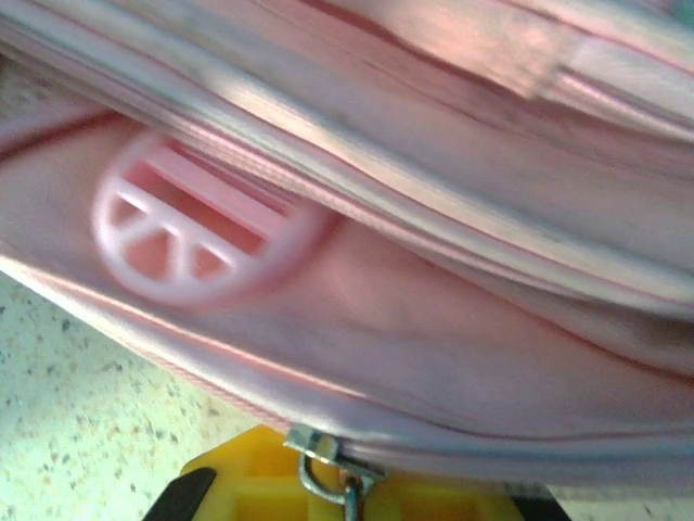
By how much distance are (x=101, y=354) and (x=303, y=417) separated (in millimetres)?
113

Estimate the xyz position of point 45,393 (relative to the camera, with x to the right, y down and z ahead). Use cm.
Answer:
(-10.6, 4.5, 14.6)

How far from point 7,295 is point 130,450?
0.08 meters

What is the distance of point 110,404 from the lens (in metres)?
0.14

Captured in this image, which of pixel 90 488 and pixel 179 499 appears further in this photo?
pixel 90 488

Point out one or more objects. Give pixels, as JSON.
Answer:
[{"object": "round pink badge", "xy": [184, 233]}]

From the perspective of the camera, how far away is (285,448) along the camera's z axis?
2.83 inches

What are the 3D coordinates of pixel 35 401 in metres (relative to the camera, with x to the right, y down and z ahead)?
(-0.109, 0.047, 0.146)

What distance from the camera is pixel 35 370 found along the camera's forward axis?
0.15 meters

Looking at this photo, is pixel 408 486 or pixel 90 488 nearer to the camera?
pixel 408 486

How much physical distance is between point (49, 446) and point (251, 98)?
134 mm

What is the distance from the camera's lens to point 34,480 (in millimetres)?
136

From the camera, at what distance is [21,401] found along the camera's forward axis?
0.479 feet

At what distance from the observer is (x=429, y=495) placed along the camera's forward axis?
2.30 inches

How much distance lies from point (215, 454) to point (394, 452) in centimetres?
2.9

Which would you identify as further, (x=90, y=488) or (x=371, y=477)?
(x=90, y=488)

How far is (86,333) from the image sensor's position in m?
0.15

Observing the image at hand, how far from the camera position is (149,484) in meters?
0.13
